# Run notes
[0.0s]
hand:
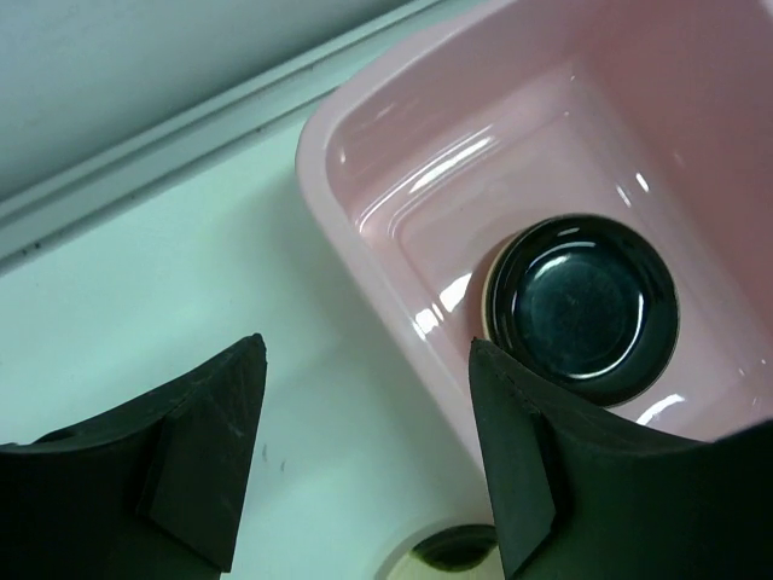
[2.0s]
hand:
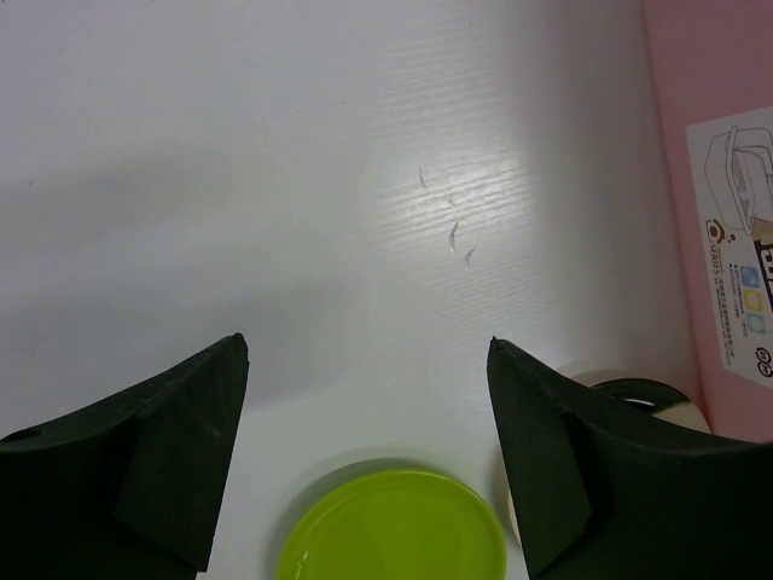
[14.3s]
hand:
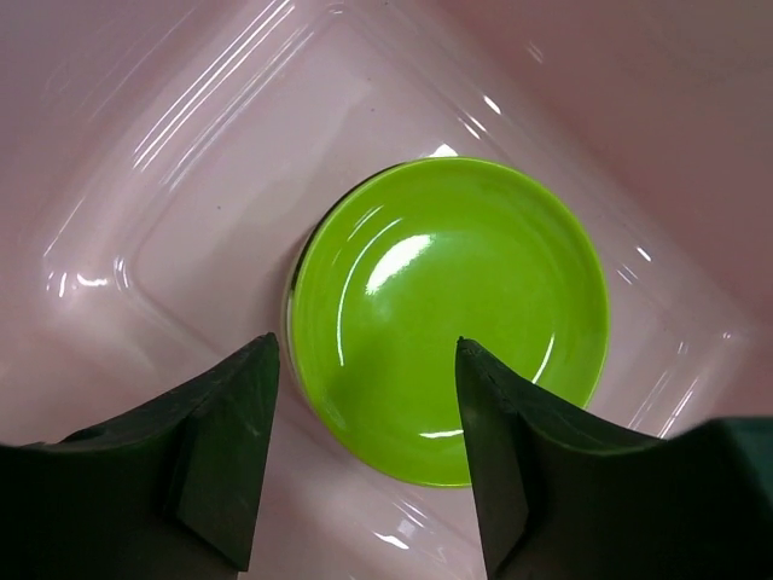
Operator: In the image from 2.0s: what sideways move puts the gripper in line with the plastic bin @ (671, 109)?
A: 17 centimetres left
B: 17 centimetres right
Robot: B
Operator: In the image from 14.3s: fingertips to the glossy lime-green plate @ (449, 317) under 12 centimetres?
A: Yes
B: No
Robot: A
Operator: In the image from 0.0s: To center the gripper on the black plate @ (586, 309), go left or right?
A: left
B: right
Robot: B
